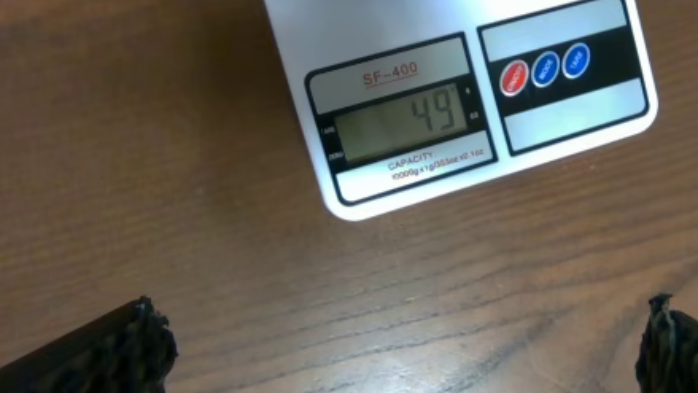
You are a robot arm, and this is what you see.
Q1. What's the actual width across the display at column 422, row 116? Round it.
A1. 0.02 metres

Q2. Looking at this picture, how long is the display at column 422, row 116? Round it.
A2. 0.05 metres

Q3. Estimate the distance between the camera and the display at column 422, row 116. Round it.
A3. 0.21 metres

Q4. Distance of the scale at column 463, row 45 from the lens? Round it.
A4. 0.21 metres

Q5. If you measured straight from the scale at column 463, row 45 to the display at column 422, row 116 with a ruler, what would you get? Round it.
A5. 0.03 metres

